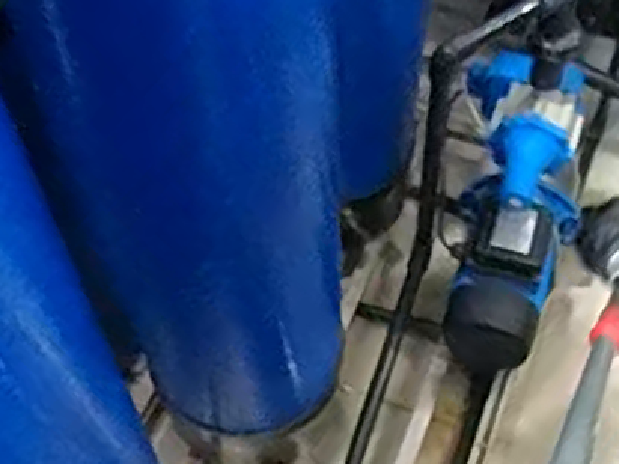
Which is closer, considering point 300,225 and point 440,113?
point 300,225

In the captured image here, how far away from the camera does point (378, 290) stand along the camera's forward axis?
1586 mm

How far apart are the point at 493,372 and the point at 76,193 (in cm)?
67.1

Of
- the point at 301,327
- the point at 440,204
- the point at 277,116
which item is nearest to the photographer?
the point at 277,116

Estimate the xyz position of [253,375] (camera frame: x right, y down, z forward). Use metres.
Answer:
(-0.066, 0.171, 1.150)

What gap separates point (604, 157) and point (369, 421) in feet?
2.28

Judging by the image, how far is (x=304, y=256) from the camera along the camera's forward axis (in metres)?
1.07

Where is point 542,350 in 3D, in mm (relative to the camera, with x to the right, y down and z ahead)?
(375, 190, 1538)

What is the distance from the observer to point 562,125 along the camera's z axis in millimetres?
1248

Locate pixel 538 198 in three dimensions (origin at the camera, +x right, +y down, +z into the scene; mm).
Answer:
(312, -46, 1301)

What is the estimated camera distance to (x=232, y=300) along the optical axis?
3.550 ft

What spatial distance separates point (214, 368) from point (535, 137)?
50.6cm

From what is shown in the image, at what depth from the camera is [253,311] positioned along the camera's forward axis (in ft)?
3.60

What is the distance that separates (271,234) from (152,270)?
13.3 cm

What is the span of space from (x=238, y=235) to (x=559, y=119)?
1.576 feet

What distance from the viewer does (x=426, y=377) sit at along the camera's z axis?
55.04 inches

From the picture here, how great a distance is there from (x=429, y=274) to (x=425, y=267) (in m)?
0.01

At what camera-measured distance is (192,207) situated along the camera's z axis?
998 millimetres

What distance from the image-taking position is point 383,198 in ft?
4.76

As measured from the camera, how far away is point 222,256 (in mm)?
1046

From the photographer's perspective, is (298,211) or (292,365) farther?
(292,365)

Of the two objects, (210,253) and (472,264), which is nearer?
(210,253)

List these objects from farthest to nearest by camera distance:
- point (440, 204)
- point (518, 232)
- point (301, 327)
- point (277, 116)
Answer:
point (440, 204) → point (518, 232) → point (301, 327) → point (277, 116)
